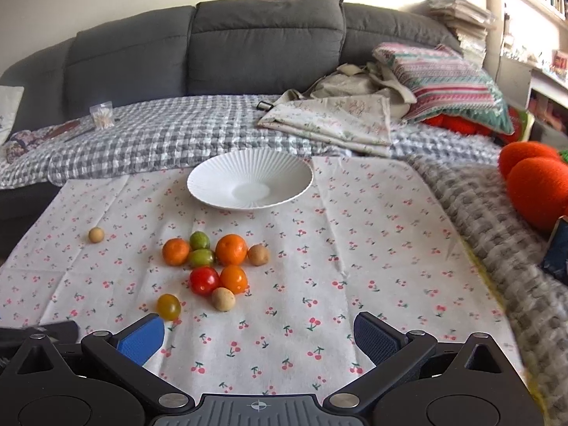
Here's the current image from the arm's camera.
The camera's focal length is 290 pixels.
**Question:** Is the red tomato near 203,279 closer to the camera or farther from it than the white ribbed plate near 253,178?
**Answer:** closer

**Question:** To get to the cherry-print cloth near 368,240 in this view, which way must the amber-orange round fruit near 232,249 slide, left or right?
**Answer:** right

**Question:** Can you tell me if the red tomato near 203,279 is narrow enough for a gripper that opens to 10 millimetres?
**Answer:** No

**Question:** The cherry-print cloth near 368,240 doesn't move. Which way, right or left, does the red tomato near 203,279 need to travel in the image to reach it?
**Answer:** right

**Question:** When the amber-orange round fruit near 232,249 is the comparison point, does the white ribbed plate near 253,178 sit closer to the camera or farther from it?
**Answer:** farther

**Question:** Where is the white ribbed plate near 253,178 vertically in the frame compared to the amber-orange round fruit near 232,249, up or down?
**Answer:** up

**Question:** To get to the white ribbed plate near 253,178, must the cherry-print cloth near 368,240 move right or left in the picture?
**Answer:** left

